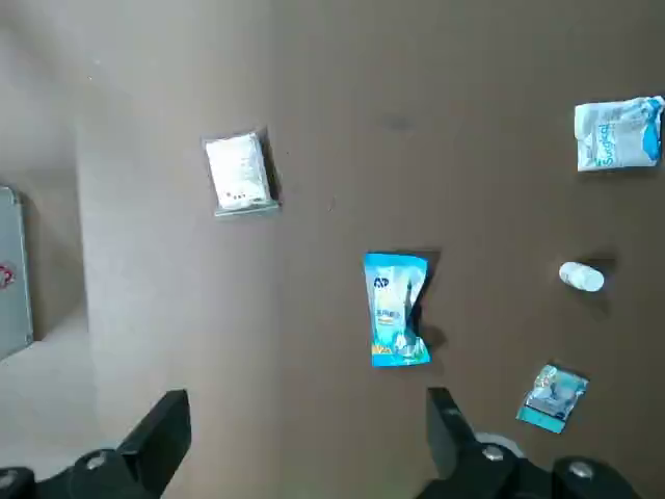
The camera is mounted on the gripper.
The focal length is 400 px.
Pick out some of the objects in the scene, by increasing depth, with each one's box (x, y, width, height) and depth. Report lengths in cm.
white plastic bottle: [559, 262, 46, 30]; 54.0 cm
white wipes packet: [575, 96, 90, 76]; 54.6 cm
clear plastic packet: [204, 132, 76, 84]; 56.0 cm
blue toothpaste packet: [364, 253, 67, 114]; 59.2 cm
grey metal case: [0, 186, 33, 173]; 59.6 cm
blue toothpaste packet: [516, 365, 72, 69]; 61.2 cm

